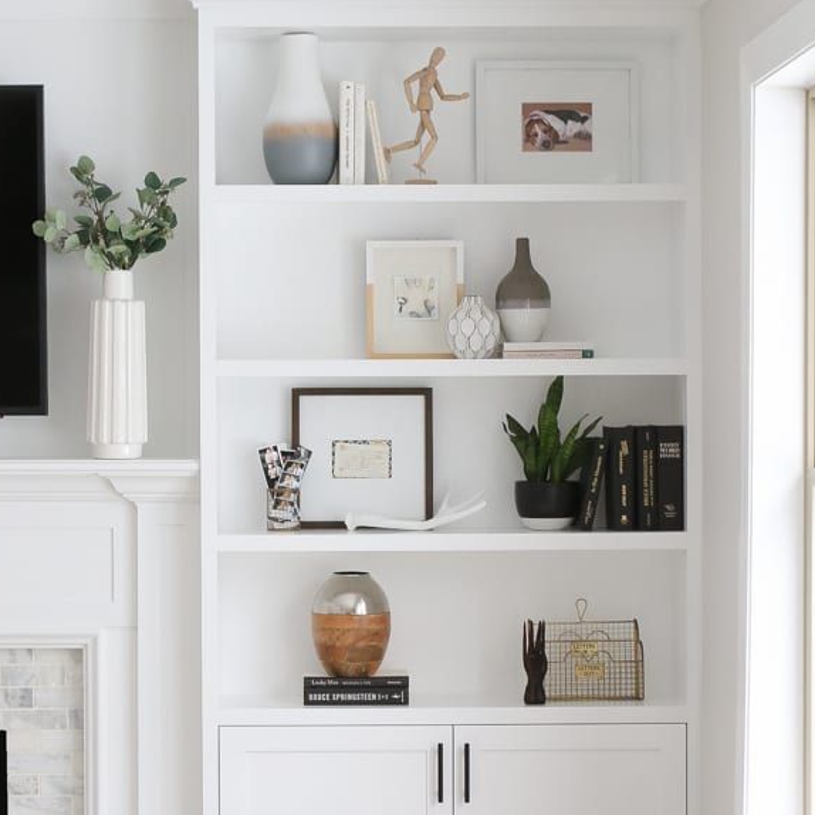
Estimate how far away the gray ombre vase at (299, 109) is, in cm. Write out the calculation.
Opposite edges: (298, 32), (298, 185)
Physical size ~ 36.4 cm
Size in the image = 185 - 32 = 153 px
Focal length ~ 1590 px
Depth = focal length * physical size / size in the image = 1590 * 36.4 / 153 = 378.3 cm
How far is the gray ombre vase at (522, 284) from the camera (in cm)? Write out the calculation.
Opposite edges: (523, 237), (522, 344)
Physical size ~ 25.7 cm
Size in the image = sqrt((523 - 522)**2 + (344 - 237)**2) = 107 px
Depth = focal length * physical size / size in the image = 1590 * 25.7 / 107 = 381.9 cm
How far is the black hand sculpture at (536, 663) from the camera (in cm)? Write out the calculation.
Opposite edges: (534, 620), (534, 707)
Physical size ~ 20.7 cm
Size in the image = 707 - 620 = 87 px
Depth = focal length * physical size / size in the image = 1590 * 20.7 / 87 = 378.3 cm
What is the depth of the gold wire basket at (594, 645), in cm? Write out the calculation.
Opposite edges: (584, 599), (584, 703)
Physical size ~ 25.4 cm
Size in the image = 703 - 599 = 104 px
Depth = focal length * physical size / size in the image = 1590 * 25.4 / 104 = 388.3 cm
